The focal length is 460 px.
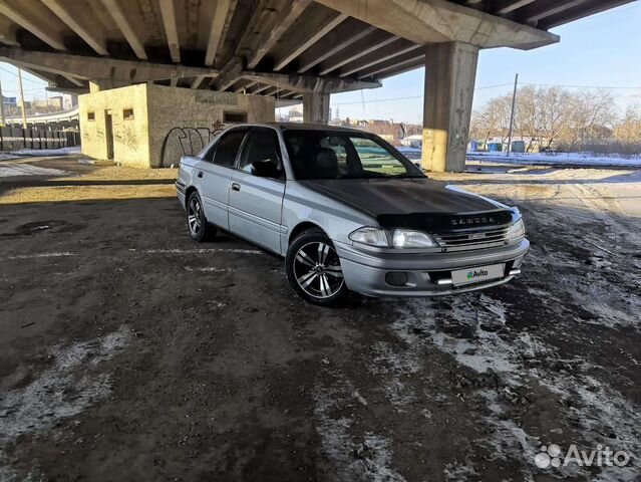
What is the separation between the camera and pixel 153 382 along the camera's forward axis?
292 centimetres

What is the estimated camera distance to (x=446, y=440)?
2.42 meters

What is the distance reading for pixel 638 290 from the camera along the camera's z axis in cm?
483

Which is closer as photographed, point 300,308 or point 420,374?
point 420,374

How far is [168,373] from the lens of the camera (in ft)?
9.95

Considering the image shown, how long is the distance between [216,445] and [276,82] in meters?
34.9

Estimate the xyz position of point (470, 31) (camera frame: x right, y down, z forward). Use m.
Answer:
(6.21, -8.63, 19.09)

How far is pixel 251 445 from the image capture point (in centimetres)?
235

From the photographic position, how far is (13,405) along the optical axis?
104 inches

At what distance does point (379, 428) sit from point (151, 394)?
4.48ft

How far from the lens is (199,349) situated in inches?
133

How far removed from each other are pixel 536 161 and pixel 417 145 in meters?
41.0

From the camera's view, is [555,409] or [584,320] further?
[584,320]

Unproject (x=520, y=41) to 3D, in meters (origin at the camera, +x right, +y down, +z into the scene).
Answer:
(9.03, -9.00, 20.92)

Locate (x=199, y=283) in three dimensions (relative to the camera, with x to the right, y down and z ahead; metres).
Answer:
(-1.26, 0.44, 4.80)

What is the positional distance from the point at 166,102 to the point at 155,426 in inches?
764

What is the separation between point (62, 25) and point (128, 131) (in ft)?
35.7

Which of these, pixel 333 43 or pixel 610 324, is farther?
pixel 333 43

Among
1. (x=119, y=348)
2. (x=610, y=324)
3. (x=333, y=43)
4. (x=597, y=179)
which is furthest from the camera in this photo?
(x=333, y=43)

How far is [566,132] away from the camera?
6062 cm

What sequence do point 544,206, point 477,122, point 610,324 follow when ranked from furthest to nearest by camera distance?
point 477,122
point 544,206
point 610,324

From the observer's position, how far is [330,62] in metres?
32.0

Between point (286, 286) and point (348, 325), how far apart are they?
1.12 metres
